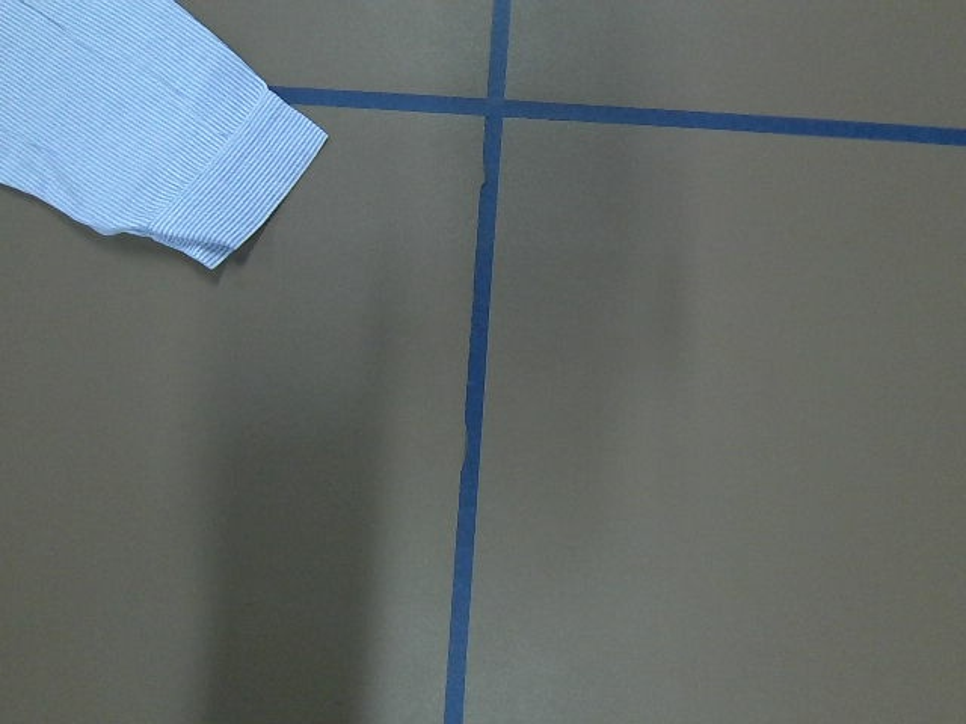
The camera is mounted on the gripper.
1. Find the true width of the cuff. Measure in centimetres. Digits only.
4.3
2. Can u tell how long the cuff is
Measure in centimetres. Digits only.
10.0
3. What's the range from the camera to the cuff in centimetres? Digits only.
38.6
